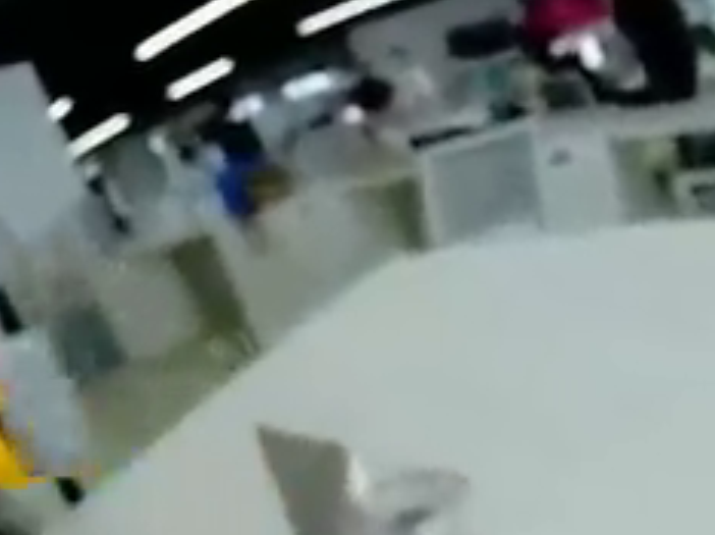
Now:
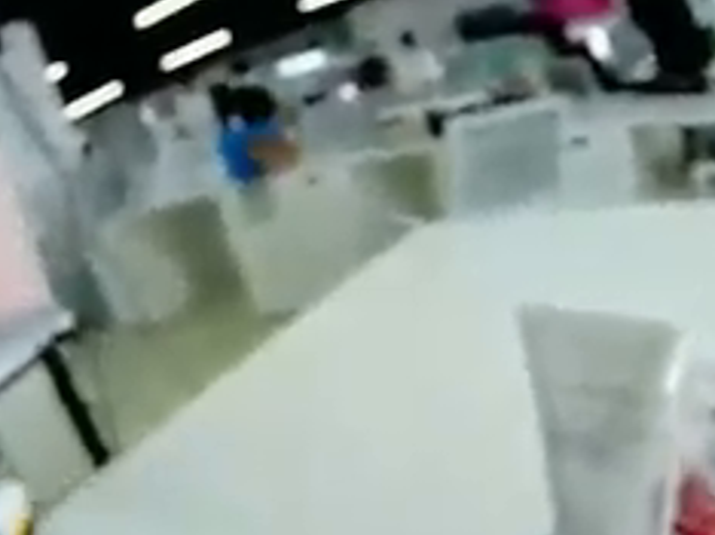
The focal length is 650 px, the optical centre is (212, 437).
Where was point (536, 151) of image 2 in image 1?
[511, 174]
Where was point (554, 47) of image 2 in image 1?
[539, 61]
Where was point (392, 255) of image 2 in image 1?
[349, 297]
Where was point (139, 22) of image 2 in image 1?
[140, 55]
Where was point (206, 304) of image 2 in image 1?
[211, 335]
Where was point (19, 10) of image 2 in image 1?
[18, 51]
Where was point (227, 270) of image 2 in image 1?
[228, 302]
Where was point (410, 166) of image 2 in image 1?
[400, 191]
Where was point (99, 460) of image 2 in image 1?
[71, 503]
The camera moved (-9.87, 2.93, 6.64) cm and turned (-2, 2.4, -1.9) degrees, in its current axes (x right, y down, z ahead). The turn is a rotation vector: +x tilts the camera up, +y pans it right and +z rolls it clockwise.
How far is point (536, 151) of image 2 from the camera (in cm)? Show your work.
In image 1: (511, 174)
Lens distortion: too large to triangulate
Depth ≈ 159.0 cm
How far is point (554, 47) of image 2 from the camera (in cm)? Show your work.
In image 1: (539, 61)
Lens distortion: too large to triangulate
Depth ≈ 358.0 cm
